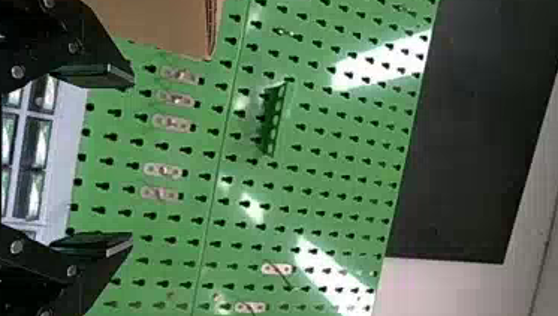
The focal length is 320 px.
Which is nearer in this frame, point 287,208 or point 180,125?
point 180,125

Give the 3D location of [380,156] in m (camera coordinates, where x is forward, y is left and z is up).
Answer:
(0.832, -0.259, 0.004)

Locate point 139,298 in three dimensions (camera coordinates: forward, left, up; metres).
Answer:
(0.674, 0.296, -0.299)

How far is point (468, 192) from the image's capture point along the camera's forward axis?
4.568 feet

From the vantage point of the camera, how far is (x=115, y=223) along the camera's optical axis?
2.110 feet

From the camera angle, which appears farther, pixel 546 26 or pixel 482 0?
pixel 546 26

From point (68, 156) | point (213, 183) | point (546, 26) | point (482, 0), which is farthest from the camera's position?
point (546, 26)

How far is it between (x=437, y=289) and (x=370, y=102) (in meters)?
0.98

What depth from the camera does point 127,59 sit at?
0.63 meters

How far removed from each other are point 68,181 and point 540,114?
68.98 inches

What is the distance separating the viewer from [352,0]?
77.0 cm

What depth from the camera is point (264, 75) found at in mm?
722

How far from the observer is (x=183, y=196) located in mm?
684

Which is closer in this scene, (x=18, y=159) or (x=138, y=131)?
(x=18, y=159)

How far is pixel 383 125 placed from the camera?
828 millimetres

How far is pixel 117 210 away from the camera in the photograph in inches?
25.20

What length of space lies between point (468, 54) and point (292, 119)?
3.080 feet

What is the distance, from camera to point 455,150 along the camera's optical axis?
4.411 ft

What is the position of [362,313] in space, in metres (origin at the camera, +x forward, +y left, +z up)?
(0.863, -0.224, -0.418)

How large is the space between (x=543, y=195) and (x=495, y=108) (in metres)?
0.45

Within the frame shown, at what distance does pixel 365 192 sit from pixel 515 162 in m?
0.99

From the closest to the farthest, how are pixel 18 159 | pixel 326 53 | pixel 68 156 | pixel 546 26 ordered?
pixel 18 159, pixel 68 156, pixel 326 53, pixel 546 26

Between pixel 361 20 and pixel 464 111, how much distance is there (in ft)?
2.57
